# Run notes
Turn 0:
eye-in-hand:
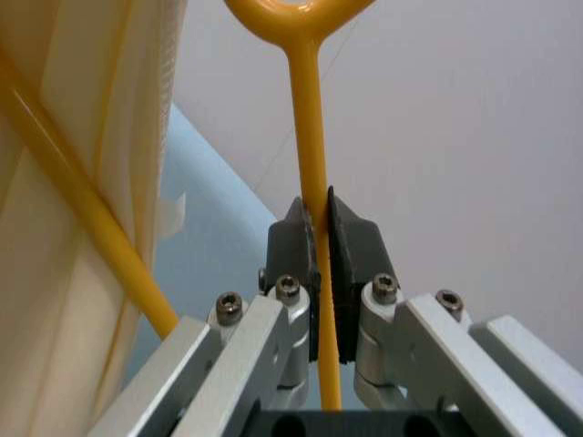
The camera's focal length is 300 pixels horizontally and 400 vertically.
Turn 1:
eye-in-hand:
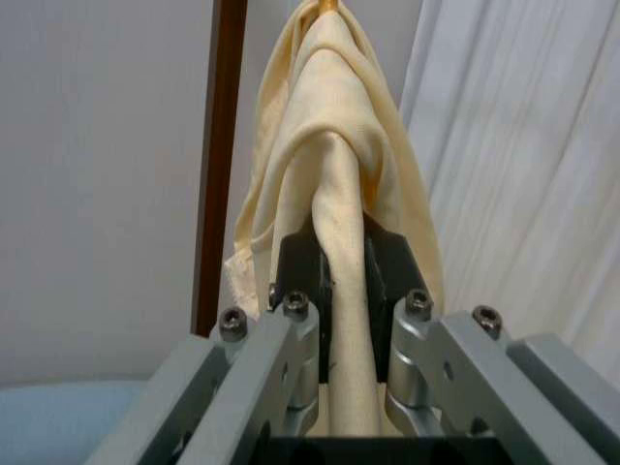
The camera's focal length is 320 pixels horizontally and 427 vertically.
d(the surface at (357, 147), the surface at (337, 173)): 0.5in
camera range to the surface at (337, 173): 4.8in
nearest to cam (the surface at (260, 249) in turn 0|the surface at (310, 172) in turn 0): the surface at (310, 172) in turn 0
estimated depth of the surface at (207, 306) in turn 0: 20.0in
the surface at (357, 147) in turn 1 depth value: 5.0in
